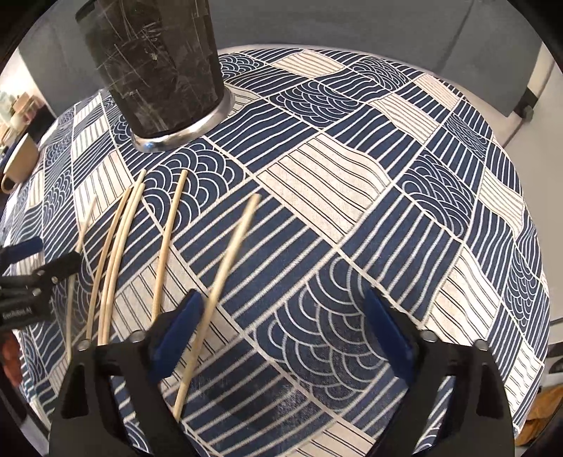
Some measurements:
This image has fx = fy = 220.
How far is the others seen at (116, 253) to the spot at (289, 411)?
15.6 centimetres
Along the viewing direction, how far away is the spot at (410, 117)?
18.5 centimetres
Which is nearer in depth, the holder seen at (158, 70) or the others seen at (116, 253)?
The holder
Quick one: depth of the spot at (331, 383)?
9.7 centimetres
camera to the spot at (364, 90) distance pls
20.1 centimetres
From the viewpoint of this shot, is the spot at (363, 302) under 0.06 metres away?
No
